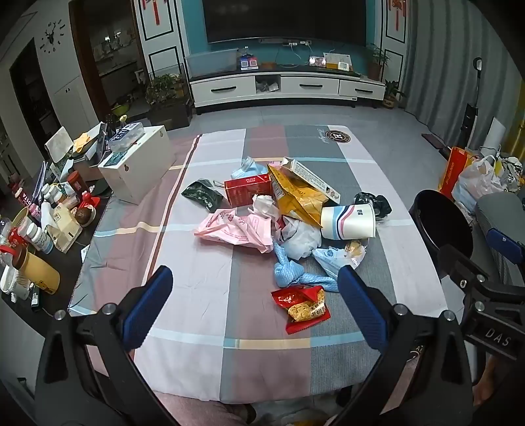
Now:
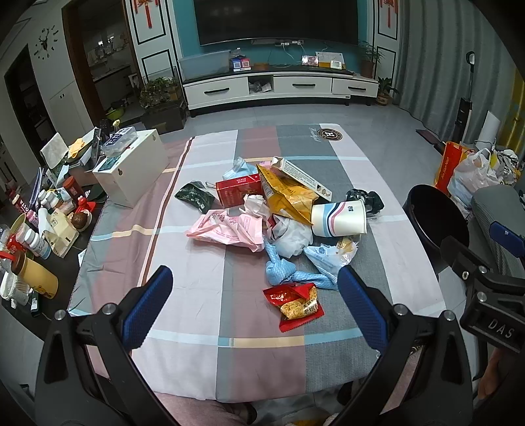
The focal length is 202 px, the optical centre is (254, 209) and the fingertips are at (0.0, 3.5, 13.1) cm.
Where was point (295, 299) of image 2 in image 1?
[302, 301]
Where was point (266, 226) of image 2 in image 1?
[275, 227]
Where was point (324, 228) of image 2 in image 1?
[333, 231]
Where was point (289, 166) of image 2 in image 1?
[300, 168]
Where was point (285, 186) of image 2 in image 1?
[295, 187]
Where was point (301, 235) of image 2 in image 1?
[310, 237]
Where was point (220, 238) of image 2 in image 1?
[228, 237]
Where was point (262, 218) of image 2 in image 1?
[271, 219]
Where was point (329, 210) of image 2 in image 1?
[339, 213]
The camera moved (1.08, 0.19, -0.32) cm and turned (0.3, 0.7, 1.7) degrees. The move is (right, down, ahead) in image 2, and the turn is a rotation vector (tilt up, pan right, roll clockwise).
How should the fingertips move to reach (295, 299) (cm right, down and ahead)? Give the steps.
In image 1: (302, 301)
Lens distortion: small
Without the rotation = (302, 301) rotated by (-0.3, -0.7, -1.7) degrees = (302, 301)
Parallax in x = 302 - 295 = 7 px, too small to triangulate
Depth ≈ 24.4 cm
Right of the camera ≈ 5.4 cm
Down from the camera ≈ 11.8 cm
From the fingertips = (right, down, depth) - fingertips = (5.4, 11.8, 24.4) - (0.0, 3.5, 13.1) = (5.4, 8.3, 11.3) cm
Would the fingertips close on that exact spot? no
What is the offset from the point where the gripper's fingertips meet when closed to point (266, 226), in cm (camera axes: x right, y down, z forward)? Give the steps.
In image 1: (275, 227)
Lens distortion: small
Without the rotation = (275, 227) rotated by (-0.3, -0.7, -1.7) degrees = (273, 227)
Parallax in x = 273 - 266 = 7 px, too small to triangulate
Depth ≈ 35.1 cm
Right of the camera = (x - centre x) × depth / focal length = (266 - 254) × 35.1 / 202 = 2.1 cm
Down from the camera = (y - centre y) × depth / focal length = (226 - 209) × 35.1 / 202 = 3.0 cm
From the fingertips = (right, down, depth) - fingertips = (2.1, 3.0, 35.1) - (0.0, 3.5, 13.1) = (2.1, -0.5, 22.0) cm
Would the fingertips close on that exact spot? no
